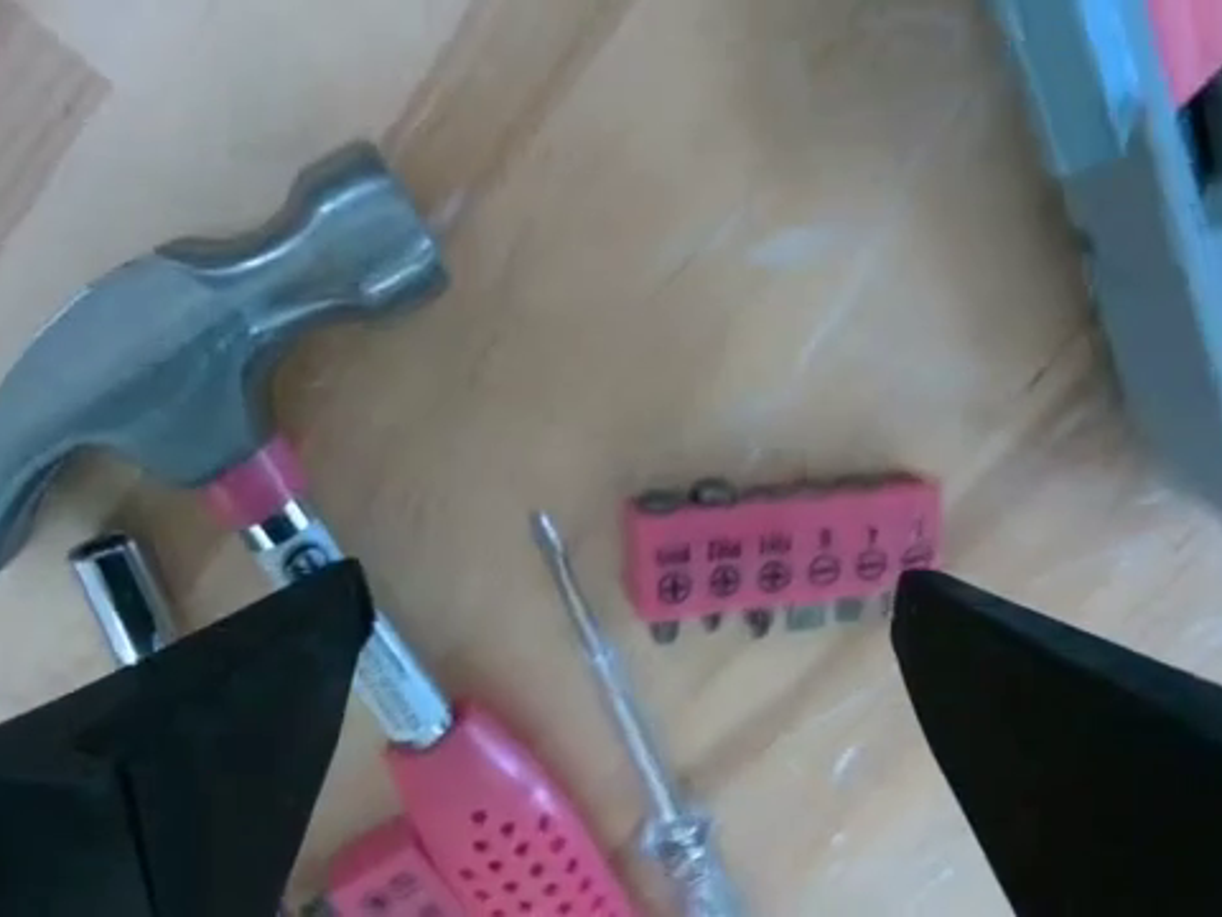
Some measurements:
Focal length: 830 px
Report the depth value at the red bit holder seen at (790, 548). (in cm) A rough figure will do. Its depth is about 13 cm.
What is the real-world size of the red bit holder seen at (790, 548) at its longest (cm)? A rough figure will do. Roughly 5 cm.
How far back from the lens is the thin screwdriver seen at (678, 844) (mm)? Close to 147 mm.
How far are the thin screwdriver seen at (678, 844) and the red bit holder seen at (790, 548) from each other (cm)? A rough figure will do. That's roughly 6 cm.
